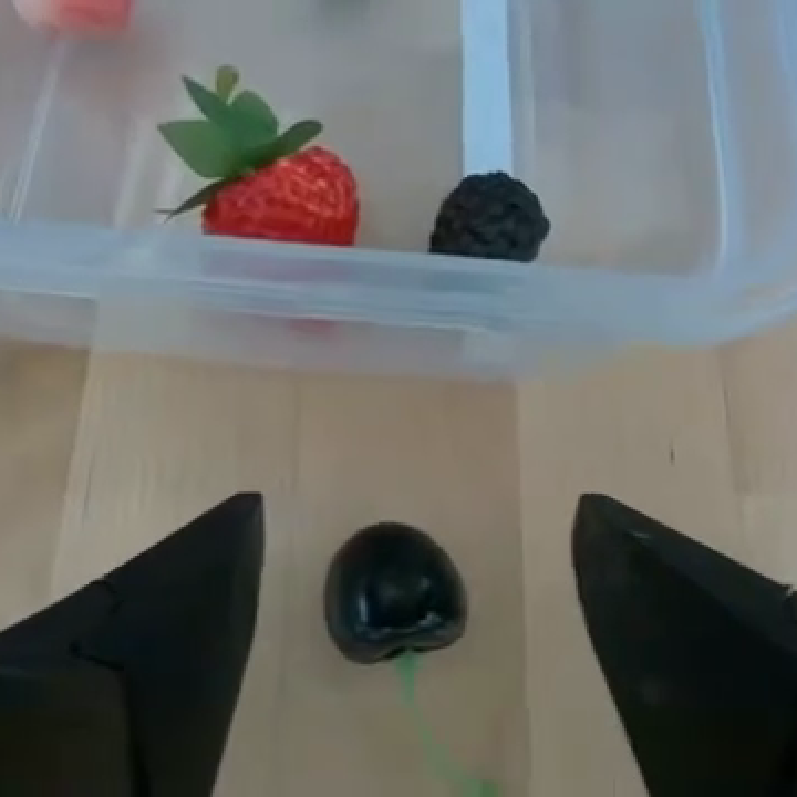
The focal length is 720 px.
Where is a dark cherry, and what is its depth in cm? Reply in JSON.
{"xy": [395, 592], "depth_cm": 12.6}
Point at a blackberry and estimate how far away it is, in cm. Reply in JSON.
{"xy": [490, 215], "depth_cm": 14.2}
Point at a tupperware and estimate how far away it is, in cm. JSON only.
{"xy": [787, 200], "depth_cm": 9.7}
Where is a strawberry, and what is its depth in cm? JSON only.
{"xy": [277, 182], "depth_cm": 13.7}
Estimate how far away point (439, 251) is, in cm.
14.9
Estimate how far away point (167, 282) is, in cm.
8.7
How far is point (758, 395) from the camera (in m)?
0.161
